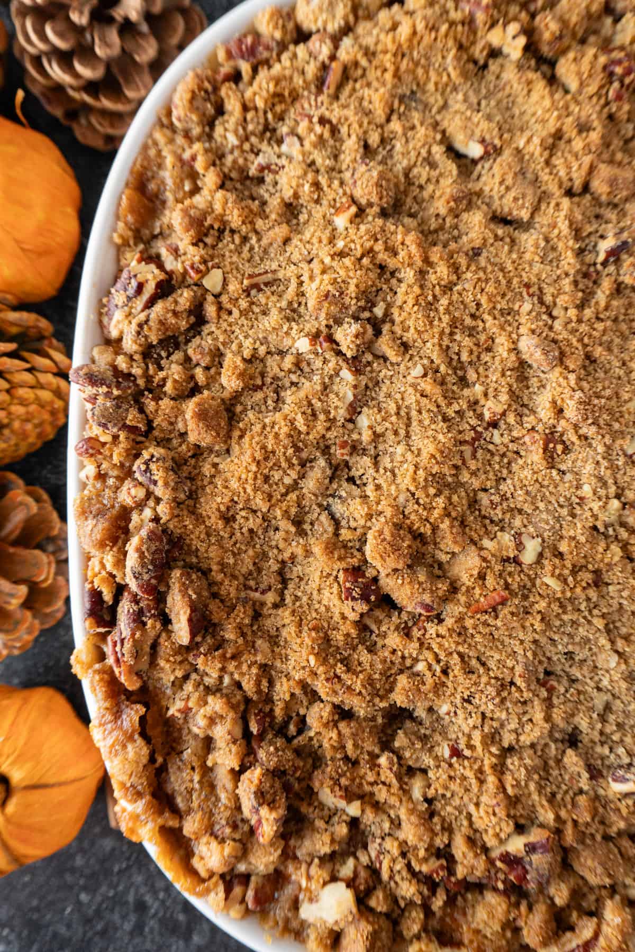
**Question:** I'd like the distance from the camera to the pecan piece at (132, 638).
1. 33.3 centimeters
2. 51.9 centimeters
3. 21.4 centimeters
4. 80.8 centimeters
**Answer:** 3. 21.4 centimeters

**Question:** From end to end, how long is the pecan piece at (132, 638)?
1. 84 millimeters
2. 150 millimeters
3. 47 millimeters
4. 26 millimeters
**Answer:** 4. 26 millimeters

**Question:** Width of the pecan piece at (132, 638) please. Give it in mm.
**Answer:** 12 millimeters

